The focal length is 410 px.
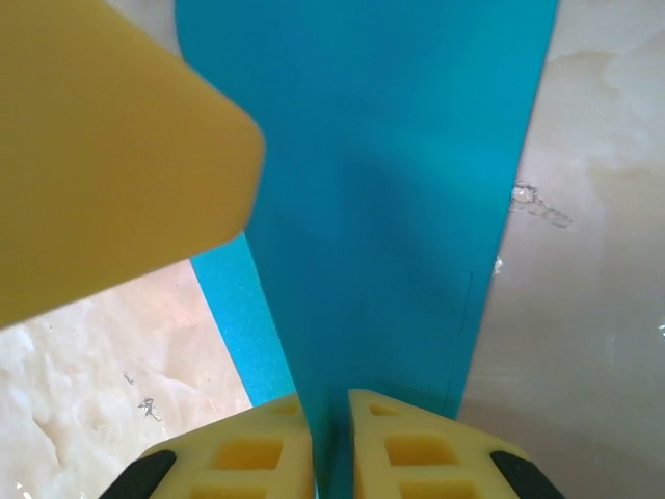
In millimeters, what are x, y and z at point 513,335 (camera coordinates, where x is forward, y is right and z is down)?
(82, 37, 16)

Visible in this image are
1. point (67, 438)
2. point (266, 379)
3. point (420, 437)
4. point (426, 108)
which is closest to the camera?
point (420, 437)

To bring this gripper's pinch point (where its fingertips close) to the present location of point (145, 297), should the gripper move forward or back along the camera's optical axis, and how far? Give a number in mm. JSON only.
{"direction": "forward", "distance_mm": 43}

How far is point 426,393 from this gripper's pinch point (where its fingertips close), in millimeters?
21

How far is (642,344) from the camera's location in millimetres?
72

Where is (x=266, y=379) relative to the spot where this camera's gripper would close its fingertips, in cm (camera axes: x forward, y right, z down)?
(1.8, -1.9, -0.1)

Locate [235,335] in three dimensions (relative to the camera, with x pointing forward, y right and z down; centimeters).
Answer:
(11.7, -2.8, 2.3)

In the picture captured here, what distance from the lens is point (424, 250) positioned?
0.090 metres

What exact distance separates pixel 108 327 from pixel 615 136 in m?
0.157

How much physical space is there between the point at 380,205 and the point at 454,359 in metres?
0.038

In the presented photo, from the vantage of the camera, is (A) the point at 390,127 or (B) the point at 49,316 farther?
(B) the point at 49,316

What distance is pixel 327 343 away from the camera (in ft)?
0.327

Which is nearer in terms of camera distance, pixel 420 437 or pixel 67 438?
pixel 420 437

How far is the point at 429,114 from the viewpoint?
0.090 meters

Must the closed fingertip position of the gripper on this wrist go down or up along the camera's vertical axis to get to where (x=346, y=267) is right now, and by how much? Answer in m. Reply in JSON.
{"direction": "up", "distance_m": 0.032}

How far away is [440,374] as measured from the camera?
88 mm

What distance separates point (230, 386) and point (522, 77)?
0.351 ft

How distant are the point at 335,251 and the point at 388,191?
19mm

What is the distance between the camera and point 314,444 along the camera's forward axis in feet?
0.249

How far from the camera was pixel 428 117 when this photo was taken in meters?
0.090

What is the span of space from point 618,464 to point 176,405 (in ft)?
0.377

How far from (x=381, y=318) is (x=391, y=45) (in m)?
0.063

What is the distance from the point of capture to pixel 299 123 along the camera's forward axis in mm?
106

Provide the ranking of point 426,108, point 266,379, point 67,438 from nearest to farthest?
point 426,108, point 266,379, point 67,438

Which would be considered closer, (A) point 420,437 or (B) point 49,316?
(A) point 420,437

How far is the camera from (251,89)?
113 millimetres

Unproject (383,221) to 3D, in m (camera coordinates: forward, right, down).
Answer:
(0.094, 0.012, -0.007)
